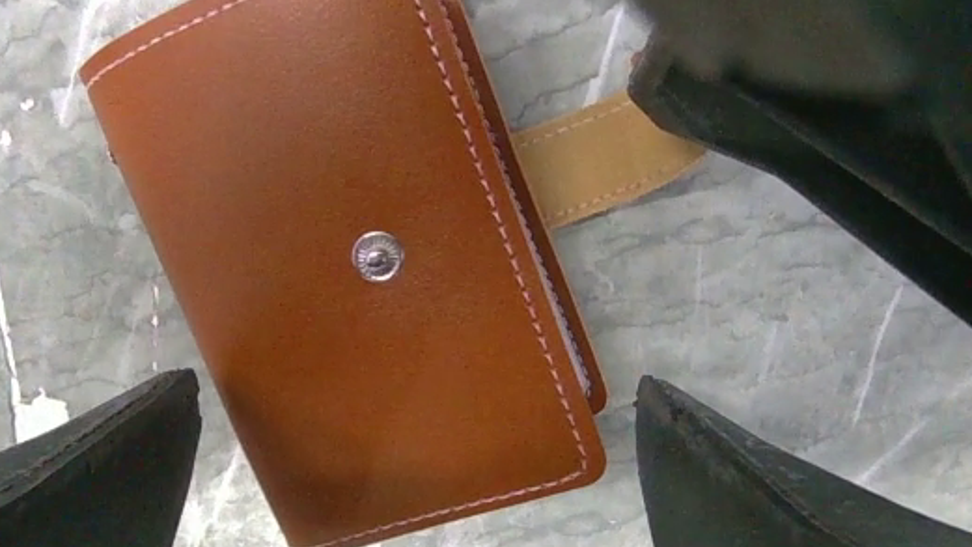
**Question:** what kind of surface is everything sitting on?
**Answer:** it's a grey, marble-looking surface with pale scratches and streaks.

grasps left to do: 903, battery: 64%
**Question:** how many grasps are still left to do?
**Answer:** 903 grasps

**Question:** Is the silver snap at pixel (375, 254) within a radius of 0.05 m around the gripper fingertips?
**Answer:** Yes

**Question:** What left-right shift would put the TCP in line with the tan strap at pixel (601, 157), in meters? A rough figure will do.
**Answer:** right: 0.04

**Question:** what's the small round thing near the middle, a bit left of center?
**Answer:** it's a shiny metal snap button.

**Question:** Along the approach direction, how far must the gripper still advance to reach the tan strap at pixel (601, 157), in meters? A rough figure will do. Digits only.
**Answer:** 0.05

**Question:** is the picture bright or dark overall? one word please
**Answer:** bright

